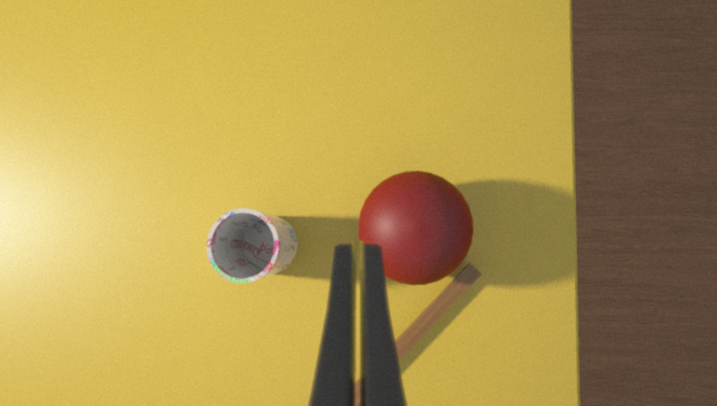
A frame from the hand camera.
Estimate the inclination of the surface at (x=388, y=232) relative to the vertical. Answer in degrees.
65
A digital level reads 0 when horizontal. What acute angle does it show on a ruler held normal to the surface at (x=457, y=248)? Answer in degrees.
42
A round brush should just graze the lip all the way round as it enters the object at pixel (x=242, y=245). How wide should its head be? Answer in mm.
32
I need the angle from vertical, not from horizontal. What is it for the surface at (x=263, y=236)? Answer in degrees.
90
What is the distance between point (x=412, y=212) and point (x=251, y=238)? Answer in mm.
106
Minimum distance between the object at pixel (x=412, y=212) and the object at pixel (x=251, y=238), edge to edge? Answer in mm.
38
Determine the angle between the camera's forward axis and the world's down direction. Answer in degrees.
7
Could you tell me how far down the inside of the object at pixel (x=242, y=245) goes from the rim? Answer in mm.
41
